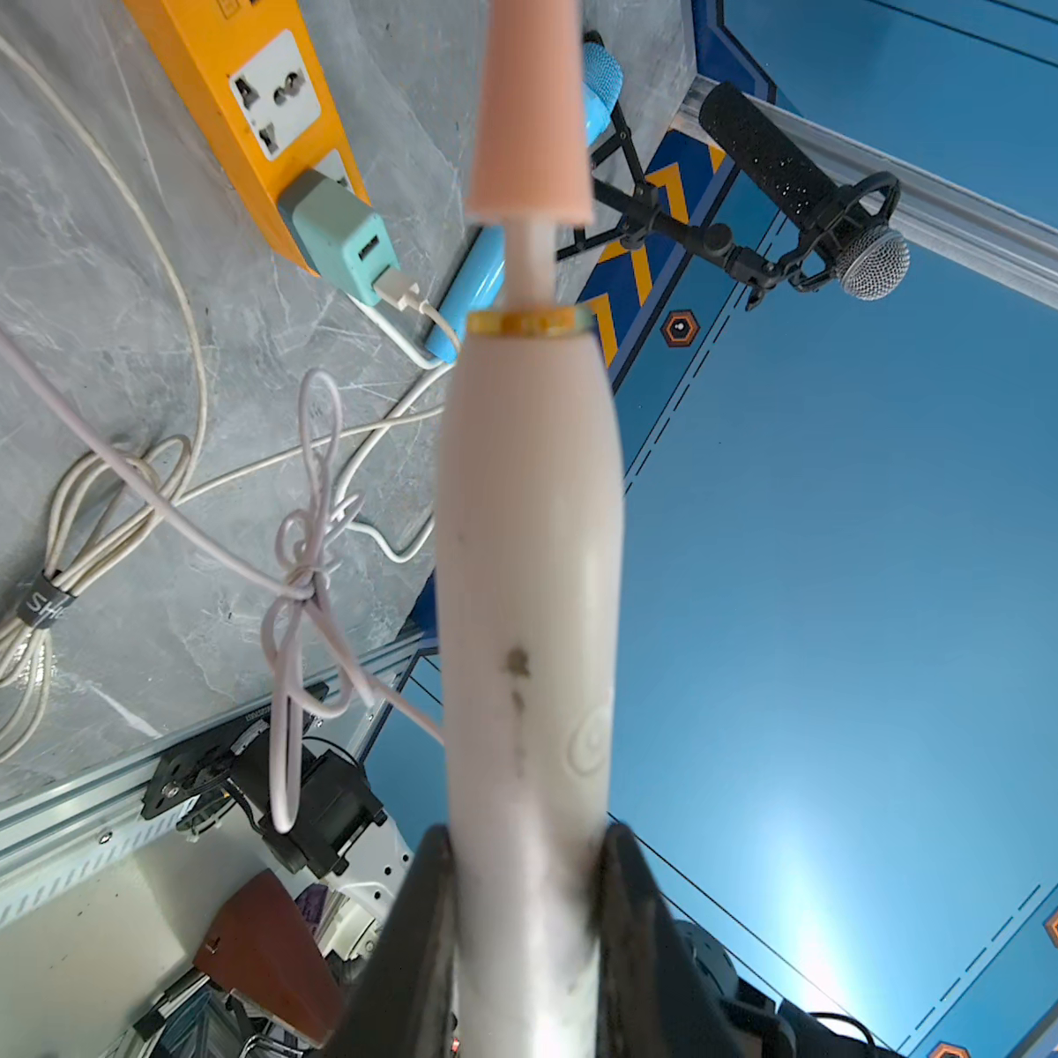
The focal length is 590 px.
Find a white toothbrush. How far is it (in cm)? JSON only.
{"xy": [525, 596], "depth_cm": 6.6}
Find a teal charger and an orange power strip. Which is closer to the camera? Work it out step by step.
Teal charger: pixel (339, 238), depth ≈ 25.6 cm
Orange power strip: pixel (194, 73), depth ≈ 21.9 cm
Compare the depths: 21.9 < 25.6
Answer: orange power strip
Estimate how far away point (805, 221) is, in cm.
48.6
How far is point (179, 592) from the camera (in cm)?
39.6
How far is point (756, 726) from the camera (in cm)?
72.0
